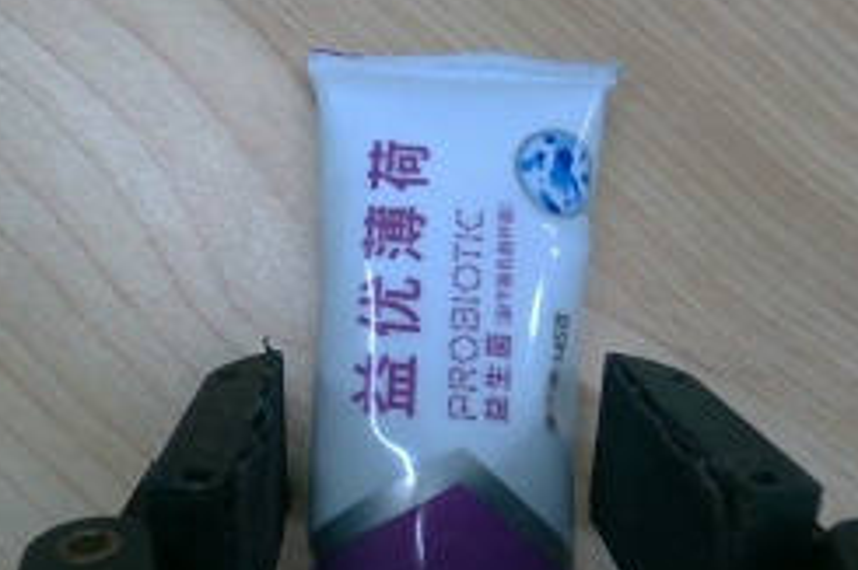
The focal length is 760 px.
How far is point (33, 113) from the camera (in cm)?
11.9
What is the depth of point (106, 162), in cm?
11.8
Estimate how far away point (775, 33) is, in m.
0.12
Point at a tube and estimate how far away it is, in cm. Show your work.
Position in the image: (457, 131)
Opposite edges: (318, 417), (577, 421)
Span in the image = √((577 − 318)² + (421 − 417)²) = 259 px
Real span ≈ 3.3 cm
Distance = focal length × real span / span in the image = 760 × 3.3 / 259 = 9.7 cm
